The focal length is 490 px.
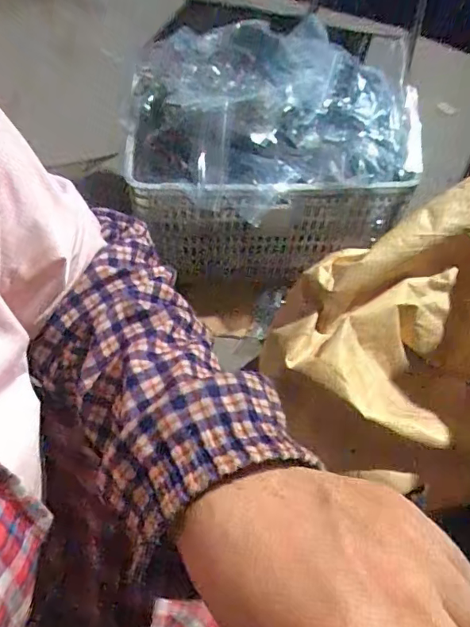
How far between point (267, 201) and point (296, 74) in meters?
0.246

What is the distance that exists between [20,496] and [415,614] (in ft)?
0.514

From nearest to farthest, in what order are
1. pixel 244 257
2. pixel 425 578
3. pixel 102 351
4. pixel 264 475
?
pixel 425 578 < pixel 264 475 < pixel 102 351 < pixel 244 257

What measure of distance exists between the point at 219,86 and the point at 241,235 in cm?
29.8

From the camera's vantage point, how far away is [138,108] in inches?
43.69

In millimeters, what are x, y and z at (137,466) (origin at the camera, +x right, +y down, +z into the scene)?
(-40, 63, 203)

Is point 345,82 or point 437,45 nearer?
point 345,82

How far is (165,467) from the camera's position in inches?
7.75

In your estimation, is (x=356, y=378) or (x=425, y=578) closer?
(x=425, y=578)

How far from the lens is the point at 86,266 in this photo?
0.293 metres

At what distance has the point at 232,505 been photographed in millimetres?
182

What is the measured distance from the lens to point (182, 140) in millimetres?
1072

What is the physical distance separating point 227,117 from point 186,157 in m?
0.137

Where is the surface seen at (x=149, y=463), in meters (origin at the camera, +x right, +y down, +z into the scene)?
(-0.035, 0.061, 0.201)

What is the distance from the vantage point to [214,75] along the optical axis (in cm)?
96.1

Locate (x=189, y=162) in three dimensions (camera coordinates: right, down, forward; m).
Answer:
(-0.093, -0.307, 0.997)

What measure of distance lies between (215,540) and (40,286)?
5.66 inches

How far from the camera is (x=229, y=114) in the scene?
93.0 centimetres

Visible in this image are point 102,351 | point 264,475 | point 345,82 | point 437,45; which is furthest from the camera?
point 437,45

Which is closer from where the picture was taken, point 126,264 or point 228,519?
point 228,519

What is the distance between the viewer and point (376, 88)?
0.922m

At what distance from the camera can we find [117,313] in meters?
0.269

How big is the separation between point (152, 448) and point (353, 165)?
816mm
